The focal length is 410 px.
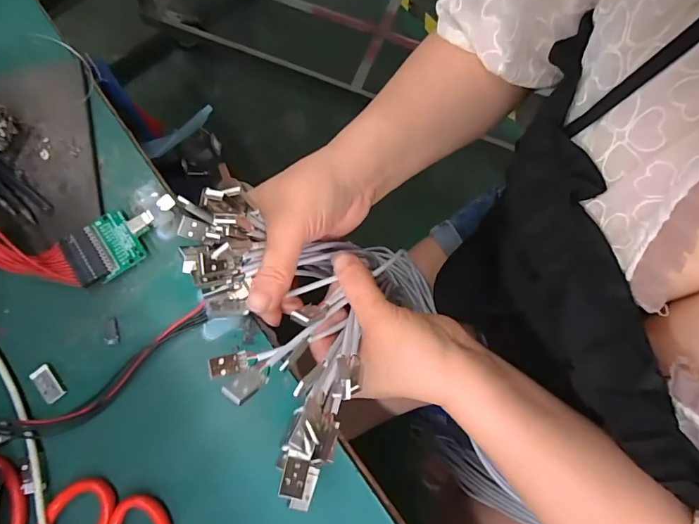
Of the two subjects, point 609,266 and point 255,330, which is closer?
point 609,266

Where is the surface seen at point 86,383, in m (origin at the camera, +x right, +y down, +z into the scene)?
(-0.156, 0.073, 0.247)

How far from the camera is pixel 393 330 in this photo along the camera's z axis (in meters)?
0.24

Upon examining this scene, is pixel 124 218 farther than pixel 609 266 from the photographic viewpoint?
Yes

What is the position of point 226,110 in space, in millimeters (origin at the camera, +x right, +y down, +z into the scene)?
(-347, -429, 1177)

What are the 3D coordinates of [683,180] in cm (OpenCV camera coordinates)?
(13.8, -3.4, 16.9)

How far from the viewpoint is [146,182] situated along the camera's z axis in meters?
0.27

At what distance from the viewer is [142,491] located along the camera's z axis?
9.20 inches

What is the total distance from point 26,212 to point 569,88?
0.33 meters

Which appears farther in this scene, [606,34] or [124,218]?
[124,218]

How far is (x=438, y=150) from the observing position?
0.30 meters

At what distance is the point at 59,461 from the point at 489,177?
2.788 ft

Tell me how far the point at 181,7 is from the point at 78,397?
1.17m

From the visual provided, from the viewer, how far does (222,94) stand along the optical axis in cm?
116.5

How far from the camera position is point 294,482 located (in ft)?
0.64

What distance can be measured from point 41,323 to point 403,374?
22.3 centimetres

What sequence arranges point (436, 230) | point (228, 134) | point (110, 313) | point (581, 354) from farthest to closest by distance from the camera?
point (228, 134) → point (436, 230) → point (110, 313) → point (581, 354)

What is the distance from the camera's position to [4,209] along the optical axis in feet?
0.87

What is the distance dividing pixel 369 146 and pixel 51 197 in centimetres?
20.6

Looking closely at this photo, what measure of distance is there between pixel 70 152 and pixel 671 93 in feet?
1.08

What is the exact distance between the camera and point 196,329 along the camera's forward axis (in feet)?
0.82

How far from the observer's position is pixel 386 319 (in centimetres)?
23.9

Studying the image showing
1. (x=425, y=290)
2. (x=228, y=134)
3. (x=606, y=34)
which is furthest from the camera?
(x=228, y=134)
